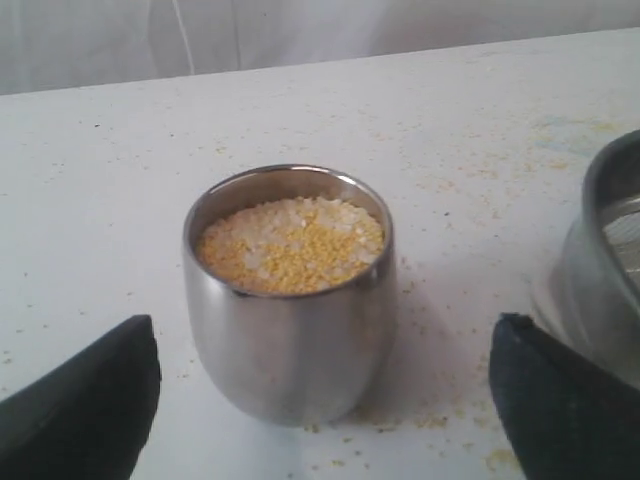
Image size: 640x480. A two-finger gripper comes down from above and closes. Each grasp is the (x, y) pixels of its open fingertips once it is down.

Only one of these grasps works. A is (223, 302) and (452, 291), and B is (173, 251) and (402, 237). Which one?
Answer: B

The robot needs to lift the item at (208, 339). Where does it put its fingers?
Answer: [[169, 302], [415, 291]]

